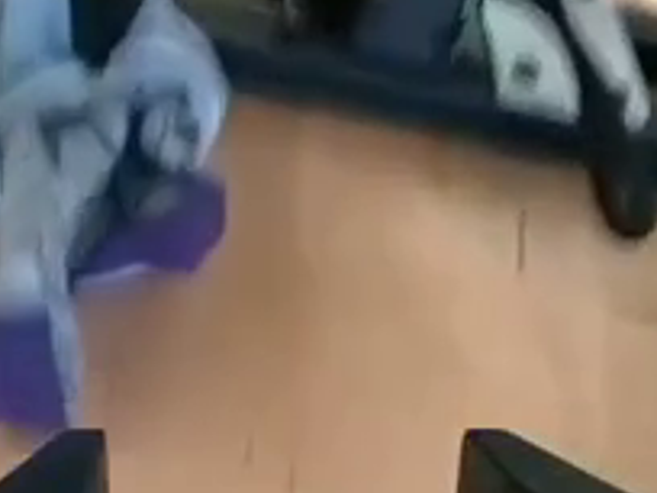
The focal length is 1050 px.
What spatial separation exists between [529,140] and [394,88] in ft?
0.172

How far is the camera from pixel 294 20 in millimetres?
334

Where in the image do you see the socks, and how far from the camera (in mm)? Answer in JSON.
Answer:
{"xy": [75, 140], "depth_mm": 246}

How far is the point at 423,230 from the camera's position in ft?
1.111

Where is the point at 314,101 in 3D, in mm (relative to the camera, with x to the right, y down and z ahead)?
(-6, -47, 349)

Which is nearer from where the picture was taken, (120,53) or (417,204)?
(120,53)

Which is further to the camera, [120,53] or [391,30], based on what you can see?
[391,30]

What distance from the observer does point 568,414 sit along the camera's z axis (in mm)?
307

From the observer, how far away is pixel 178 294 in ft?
0.954

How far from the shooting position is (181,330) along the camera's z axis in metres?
0.283

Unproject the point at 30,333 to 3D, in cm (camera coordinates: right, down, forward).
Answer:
(-6.4, 1.9, 21.8)

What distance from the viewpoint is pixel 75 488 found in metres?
0.086

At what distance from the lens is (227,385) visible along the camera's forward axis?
27.5cm

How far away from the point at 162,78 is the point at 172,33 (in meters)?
0.014

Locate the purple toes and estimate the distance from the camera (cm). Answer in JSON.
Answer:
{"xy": [14, 362], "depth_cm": 22.1}

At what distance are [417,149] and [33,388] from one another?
0.583 ft

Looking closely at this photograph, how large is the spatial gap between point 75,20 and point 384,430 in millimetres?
132

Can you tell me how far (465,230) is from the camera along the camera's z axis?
0.344 metres
